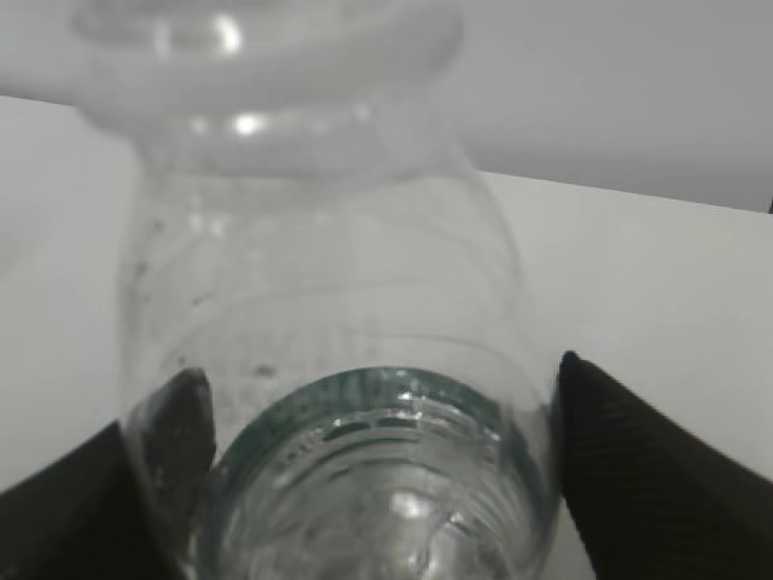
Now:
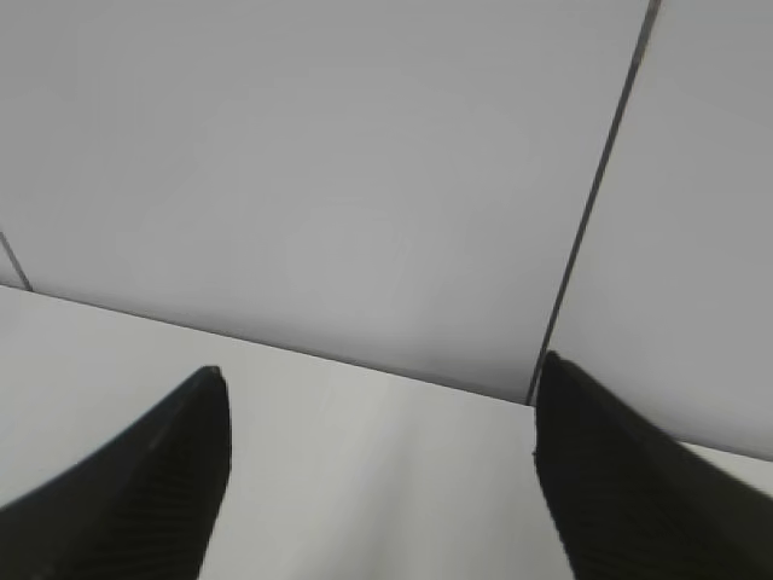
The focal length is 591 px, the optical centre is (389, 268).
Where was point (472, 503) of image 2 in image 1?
[690, 310]
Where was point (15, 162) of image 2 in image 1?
out of view
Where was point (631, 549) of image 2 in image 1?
on the gripper
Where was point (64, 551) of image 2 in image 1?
on the gripper
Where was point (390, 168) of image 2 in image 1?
out of view
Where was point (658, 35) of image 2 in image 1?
out of view
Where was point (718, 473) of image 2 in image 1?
on the gripper
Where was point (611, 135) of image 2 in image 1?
out of view
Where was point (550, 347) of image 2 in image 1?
out of view
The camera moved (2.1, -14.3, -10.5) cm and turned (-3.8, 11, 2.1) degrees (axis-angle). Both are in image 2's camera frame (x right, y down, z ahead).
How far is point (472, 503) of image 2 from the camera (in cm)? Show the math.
Match in image 1: (690, 310)
Lens distortion: small
With the camera's turn undone = (690, 310) rotated by (3.8, -11, -2.1) degrees = (558, 261)
Disparity in y = 261 - 503 = -242 px
Pixels from centre = 261 - 268 = -7 px
Depth = (focal length × move down - pixels from centre × move ahead) / disparity = (591 × (-14.3) - (-7) × (-10.5)) / (-242) = (-8451.3 - 73.5) / (-242) = -8524.8 / (-242) = 35.2 cm
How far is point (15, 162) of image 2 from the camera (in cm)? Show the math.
Match in image 1: out of view, so can't triangulate
Estimated depth ≈ 40.7 cm
